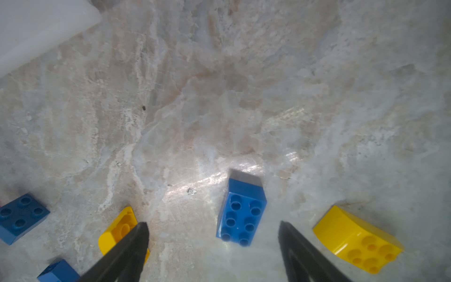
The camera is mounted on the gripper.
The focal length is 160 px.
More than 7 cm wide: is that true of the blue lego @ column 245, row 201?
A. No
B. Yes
A
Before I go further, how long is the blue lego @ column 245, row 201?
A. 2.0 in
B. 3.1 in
A
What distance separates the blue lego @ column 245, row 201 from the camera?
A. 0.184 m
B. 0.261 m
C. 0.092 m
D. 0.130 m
D
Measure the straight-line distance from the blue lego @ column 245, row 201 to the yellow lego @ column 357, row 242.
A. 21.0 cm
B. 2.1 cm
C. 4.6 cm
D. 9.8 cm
D
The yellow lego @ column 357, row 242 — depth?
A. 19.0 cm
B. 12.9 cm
B
